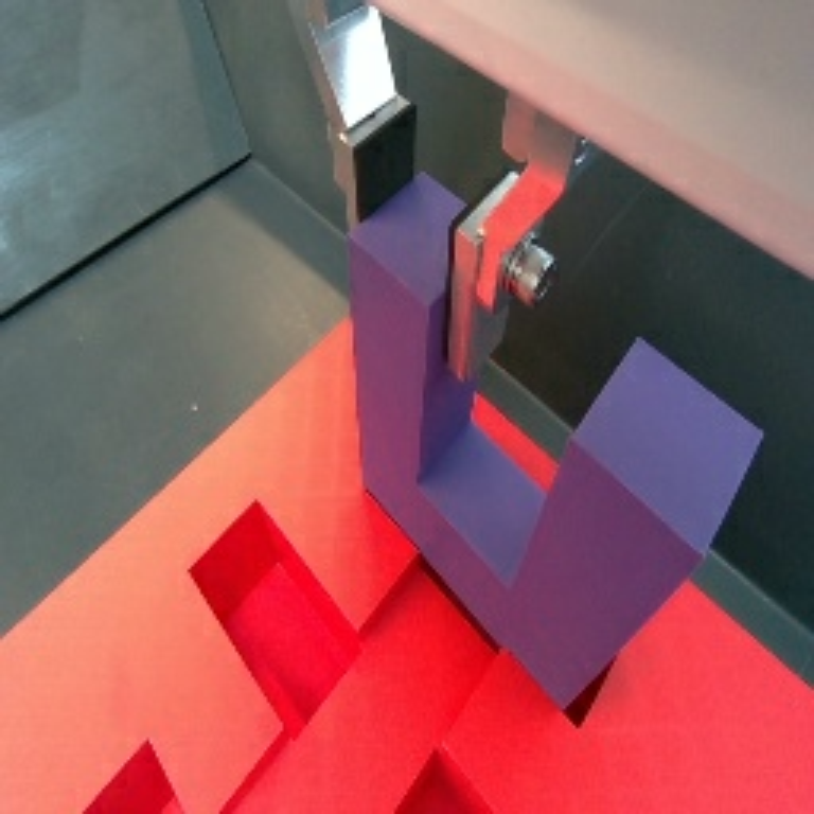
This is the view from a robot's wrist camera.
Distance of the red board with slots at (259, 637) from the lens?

About 0.23 m.

